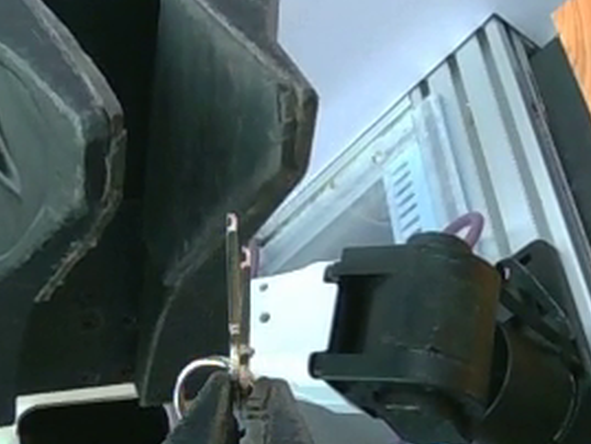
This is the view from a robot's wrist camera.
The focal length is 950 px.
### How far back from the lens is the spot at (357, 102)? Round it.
Estimated at 75 centimeters.

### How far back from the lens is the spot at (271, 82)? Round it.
Estimated at 13 centimeters.

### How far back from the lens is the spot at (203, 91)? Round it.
Estimated at 16 centimeters.

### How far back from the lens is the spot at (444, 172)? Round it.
Estimated at 67 centimeters.

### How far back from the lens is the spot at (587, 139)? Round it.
Estimated at 59 centimeters.

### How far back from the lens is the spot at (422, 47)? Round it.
Estimated at 72 centimeters.

